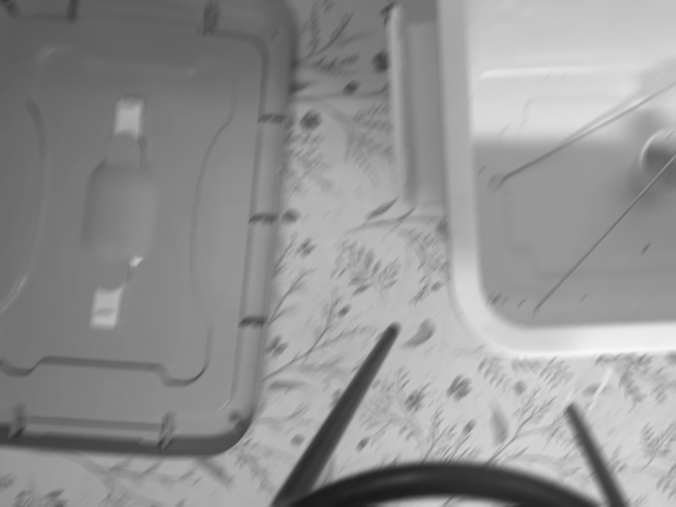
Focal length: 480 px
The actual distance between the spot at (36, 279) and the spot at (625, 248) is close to 0.458 m.
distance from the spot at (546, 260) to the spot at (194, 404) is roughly 0.289 m
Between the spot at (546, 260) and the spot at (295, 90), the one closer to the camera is the spot at (546, 260).
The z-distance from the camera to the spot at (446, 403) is 0.359 m.
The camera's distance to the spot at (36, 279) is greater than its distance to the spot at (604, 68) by 0.056 m.
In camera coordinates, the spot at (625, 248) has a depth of 0.349 m.
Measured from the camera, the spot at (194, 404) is 0.388 m away.
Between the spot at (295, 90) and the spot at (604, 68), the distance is 0.255 m.
